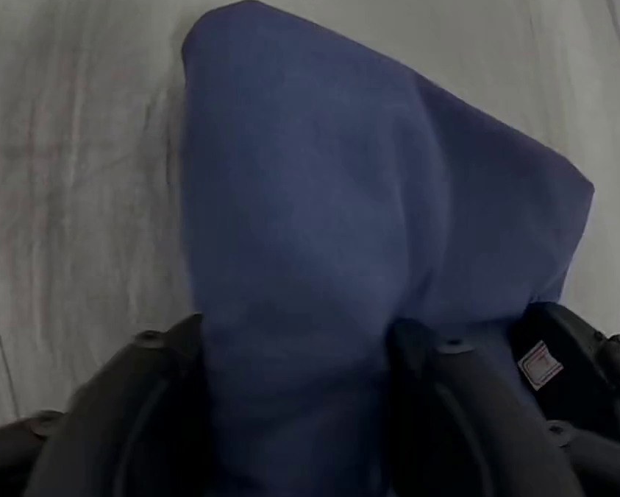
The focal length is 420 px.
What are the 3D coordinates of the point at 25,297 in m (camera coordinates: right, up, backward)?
(-0.070, -0.016, -0.090)

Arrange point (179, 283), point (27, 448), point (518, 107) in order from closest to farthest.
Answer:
1. point (27, 448)
2. point (179, 283)
3. point (518, 107)

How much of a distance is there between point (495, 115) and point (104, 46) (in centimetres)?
21.5

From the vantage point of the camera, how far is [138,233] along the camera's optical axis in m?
0.11

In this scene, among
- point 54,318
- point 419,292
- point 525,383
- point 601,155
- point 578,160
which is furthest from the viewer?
point 601,155

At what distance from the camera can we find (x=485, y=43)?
0.763ft

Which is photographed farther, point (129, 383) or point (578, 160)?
point (578, 160)

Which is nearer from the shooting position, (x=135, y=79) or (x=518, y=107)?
(x=135, y=79)

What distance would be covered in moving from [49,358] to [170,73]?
8.8 centimetres

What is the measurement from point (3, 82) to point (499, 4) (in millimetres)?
318

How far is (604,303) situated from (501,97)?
0.22m

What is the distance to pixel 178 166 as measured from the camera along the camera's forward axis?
11.6 cm

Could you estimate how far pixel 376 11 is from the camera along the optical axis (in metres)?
0.17

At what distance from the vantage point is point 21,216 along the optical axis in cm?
8.9

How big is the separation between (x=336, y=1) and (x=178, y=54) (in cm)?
8.2

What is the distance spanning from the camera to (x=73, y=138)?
0.318 ft

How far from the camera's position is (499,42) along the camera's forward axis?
0.25 meters

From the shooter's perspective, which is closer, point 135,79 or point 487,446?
point 487,446

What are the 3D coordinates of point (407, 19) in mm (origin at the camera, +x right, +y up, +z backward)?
(51, 114, -186)

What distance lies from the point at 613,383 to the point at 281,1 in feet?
0.68

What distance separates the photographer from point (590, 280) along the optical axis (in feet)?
0.97

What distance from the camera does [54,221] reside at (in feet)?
0.31

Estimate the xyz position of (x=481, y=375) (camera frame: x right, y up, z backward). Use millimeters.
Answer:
(36, -29, -84)
